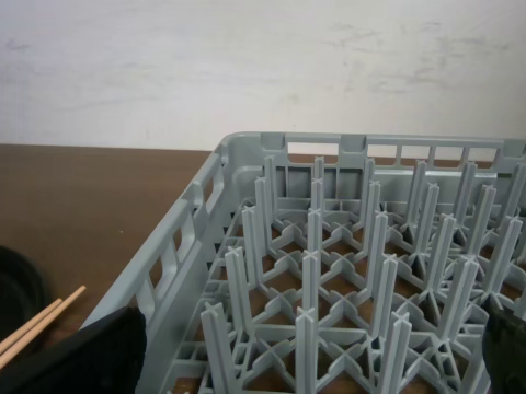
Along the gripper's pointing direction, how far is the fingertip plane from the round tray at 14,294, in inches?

7.1 inches

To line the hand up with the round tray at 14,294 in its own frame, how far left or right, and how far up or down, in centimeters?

left 27.3 centimeters, down 14.5 centimeters

